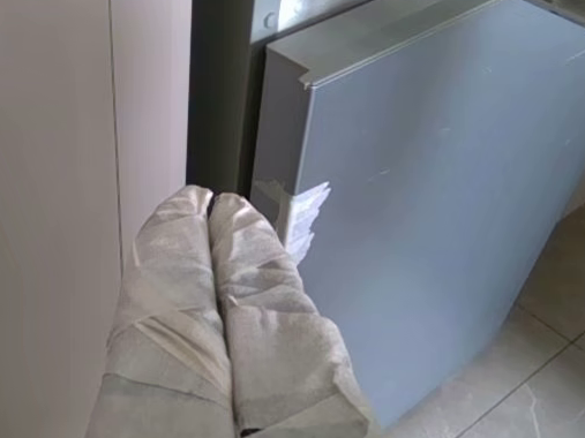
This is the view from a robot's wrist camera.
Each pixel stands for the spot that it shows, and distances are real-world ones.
Length of the straight line joining point (368, 27) and point (567, 356)?
94.1 cm.
Can you tell how far point (439, 338) is from the camera?
107.1 cm.
I need the actual distance from point (239, 53) to point (487, 270), not the on-screen one.
58.7 cm.
I want to know how far point (567, 356) is from the camera.
135.6 cm.
